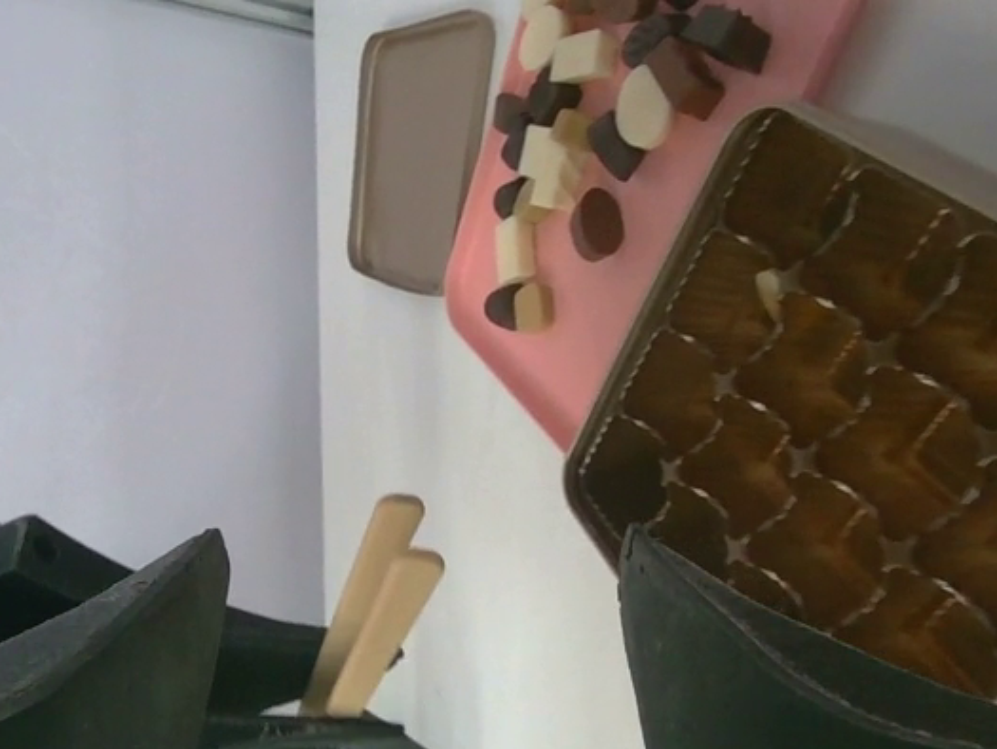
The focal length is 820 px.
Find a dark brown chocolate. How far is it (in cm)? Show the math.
Location: (621, 156)
Edge pixels: (595, 121), (633, 171)
Span in the image = sqrt((633 - 595)**2 + (171 - 121)**2) = 63 px
True span ~ 3.1 cm
Distance = focal length * true span / span in the image = 820 * 3.1 / 63 = 40.3 cm
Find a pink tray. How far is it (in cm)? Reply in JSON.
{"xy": [549, 365], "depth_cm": 47.2}
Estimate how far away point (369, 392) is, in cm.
69.9
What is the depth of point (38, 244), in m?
0.743
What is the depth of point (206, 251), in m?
0.813
